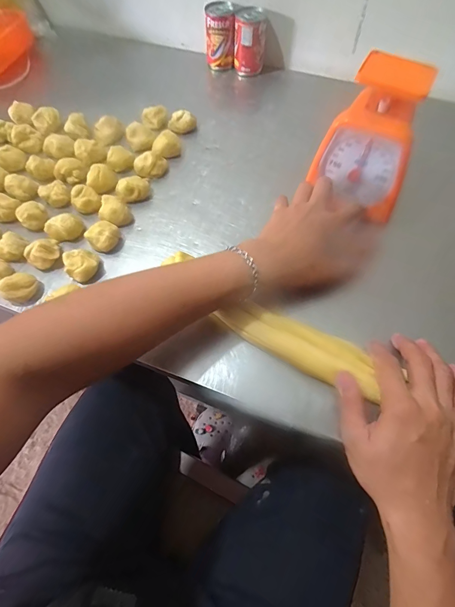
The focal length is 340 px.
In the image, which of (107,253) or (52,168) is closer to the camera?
(107,253)

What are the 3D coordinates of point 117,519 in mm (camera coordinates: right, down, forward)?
(-154, 303, 477)

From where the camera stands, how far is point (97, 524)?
0.47 meters

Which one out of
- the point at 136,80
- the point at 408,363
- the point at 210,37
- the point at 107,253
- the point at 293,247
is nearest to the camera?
the point at 408,363

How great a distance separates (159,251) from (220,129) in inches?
9.94

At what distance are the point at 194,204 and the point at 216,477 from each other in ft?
1.58

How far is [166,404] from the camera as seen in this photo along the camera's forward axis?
0.65 meters

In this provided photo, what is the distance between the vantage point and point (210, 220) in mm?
477

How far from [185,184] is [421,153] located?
446mm

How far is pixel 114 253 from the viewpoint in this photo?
46.1 centimetres

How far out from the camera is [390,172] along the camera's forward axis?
420mm

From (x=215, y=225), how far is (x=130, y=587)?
18.84 inches

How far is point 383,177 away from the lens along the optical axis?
0.43 m

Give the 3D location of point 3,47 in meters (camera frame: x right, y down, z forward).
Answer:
(-0.419, -0.478, 0.638)

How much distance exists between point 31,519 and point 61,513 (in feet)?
0.13

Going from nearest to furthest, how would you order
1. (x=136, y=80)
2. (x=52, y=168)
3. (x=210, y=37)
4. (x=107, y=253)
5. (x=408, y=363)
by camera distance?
(x=408, y=363) → (x=107, y=253) → (x=52, y=168) → (x=210, y=37) → (x=136, y=80)

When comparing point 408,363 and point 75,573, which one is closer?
point 408,363

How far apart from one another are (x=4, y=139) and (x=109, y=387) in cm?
44.8

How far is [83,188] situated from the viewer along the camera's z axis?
18.46 inches

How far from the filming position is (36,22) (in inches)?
26.96

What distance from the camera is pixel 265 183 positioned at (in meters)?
0.50

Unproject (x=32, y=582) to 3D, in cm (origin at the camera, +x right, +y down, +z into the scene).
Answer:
(-23.7, 33.9, 41.4)

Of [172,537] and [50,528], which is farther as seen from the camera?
[172,537]
